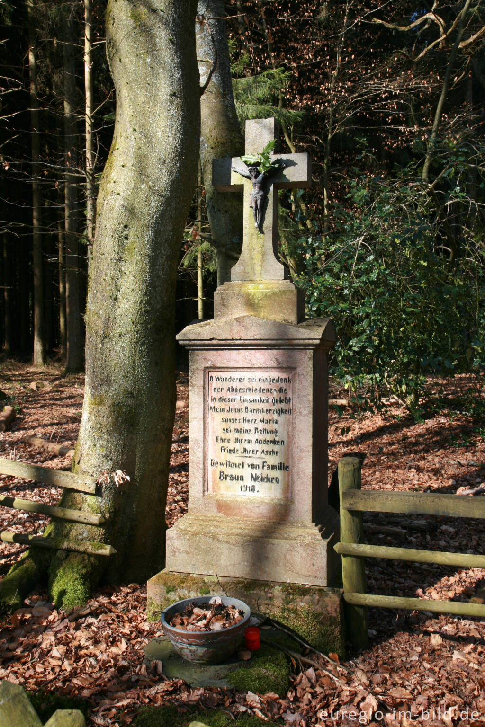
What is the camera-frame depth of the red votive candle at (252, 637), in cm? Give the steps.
Edges: (252, 626), (252, 651)
Actual size across the line of sight ~ 15.9 cm
Apparent size = 651 - 626 = 25 px
Focal length ~ 550 px
Depth = focal length * actual size / apparent size = 550 * 15.9 / 25 = 349.8 cm
